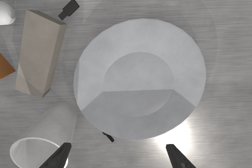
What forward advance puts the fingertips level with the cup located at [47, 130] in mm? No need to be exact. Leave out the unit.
62
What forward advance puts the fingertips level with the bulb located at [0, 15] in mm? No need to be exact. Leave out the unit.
127
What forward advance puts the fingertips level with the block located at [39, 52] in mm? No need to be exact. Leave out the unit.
122
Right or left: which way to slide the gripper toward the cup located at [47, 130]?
left
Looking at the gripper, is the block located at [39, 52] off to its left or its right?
left
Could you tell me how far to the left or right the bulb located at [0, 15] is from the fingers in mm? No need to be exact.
166 to the left
